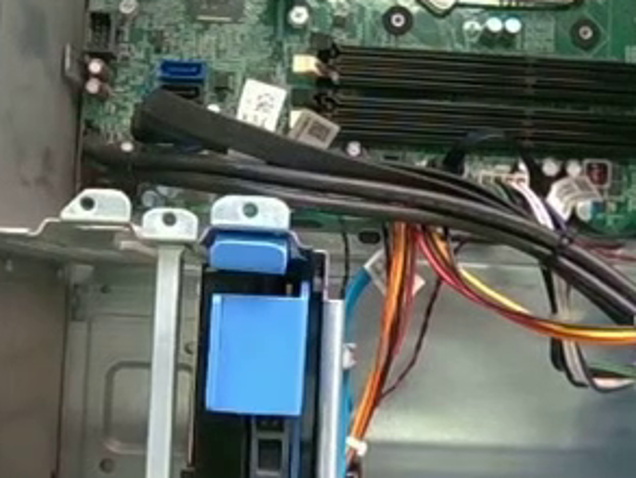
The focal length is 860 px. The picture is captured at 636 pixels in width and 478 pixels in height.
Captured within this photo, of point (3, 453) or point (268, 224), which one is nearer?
point (268, 224)

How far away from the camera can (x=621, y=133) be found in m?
0.34

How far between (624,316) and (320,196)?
10.1 centimetres

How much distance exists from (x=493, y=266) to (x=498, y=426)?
2.59 inches

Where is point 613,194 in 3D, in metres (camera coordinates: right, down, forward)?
(0.117, -0.018, 0.337)

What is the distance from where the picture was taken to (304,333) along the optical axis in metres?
0.19

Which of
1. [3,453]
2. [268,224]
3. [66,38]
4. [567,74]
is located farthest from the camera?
[567,74]

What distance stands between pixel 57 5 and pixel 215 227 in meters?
0.15

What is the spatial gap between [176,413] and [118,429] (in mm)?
155

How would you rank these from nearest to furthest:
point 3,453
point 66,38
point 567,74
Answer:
point 3,453
point 66,38
point 567,74

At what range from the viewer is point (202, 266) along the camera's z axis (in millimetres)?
198

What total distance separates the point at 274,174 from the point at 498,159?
0.11 m

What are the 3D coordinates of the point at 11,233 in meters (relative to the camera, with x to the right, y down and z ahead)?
(-0.068, -0.001, 0.194)

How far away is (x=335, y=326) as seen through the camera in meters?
0.20

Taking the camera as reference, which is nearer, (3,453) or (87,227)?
(87,227)

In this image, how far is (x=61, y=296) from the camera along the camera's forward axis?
0.34 meters

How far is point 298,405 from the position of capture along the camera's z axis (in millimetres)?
190

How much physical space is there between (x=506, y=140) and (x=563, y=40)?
5.6 cm

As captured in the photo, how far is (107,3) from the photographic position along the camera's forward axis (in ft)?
1.12

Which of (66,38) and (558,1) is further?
(558,1)

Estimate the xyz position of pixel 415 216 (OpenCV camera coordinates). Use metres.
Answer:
(0.031, -0.007, 0.272)

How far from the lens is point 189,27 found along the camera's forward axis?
1.125 ft

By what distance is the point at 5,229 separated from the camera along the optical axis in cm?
19.0
